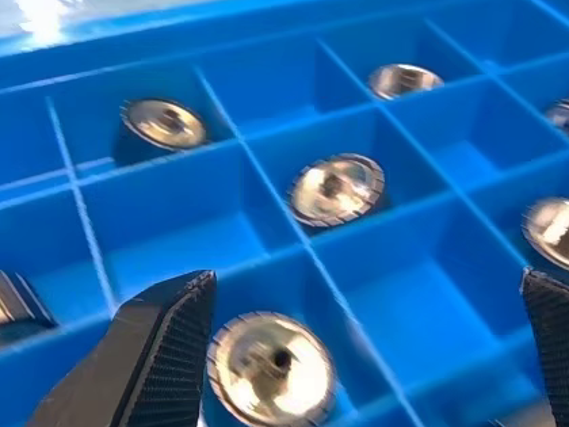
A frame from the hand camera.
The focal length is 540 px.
Point <557, 107> is more remote from the camera than point <352, 358> by 0.070 metres.
Ranking point <442, 68> and point <159, 326> by depth, the farther comes out as point <442, 68>.
The depth at point <548, 213> is 0.181 metres.
From the lens, point <407, 316> is about 0.184 metres away.
The distance between the lens and point <287, 186> is 0.212 metres.
Point <557, 107> and point <548, 213> are 0.063 metres apart.
Measured point to point, point <407, 316> and point <352, 358> are 0.042 metres apart.
